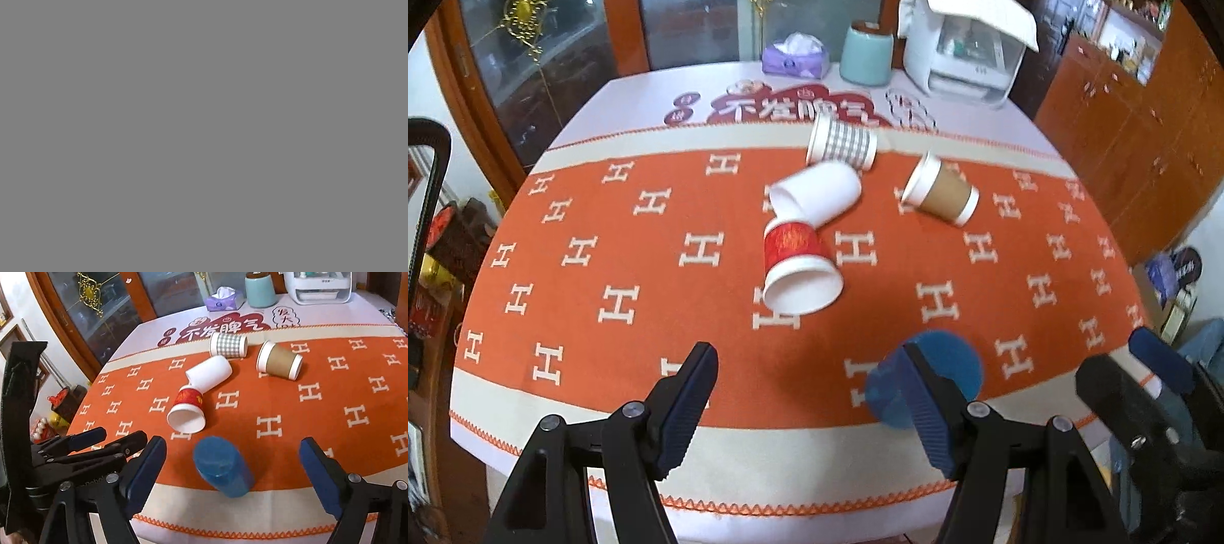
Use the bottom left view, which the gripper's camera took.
farther one between the checked cup near (x=228, y=344) and the brown cup near (x=279, y=360) - The checked cup.
gripper opening for the red-banded cup near (x=188, y=411) - 0.065 m.
less depth (the red-banded cup near (x=188, y=411) vs the blue cup near (x=221, y=467)) - The blue cup.
the red-banded cup near (x=188, y=411) long side - 0.095 m.
